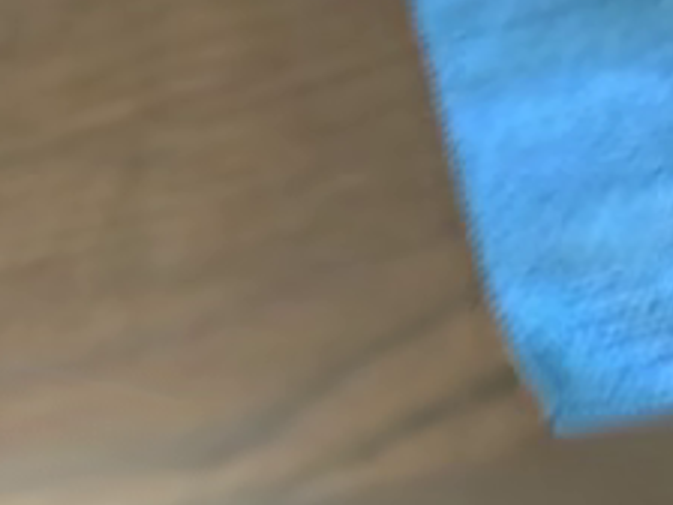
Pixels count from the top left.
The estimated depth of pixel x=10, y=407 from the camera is 11.2 inches.
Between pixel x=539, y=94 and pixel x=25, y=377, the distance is 6.6 inches.
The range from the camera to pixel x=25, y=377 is 11.1 inches.
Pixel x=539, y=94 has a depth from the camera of 11.1 inches.
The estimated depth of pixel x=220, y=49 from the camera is 11.2 inches.
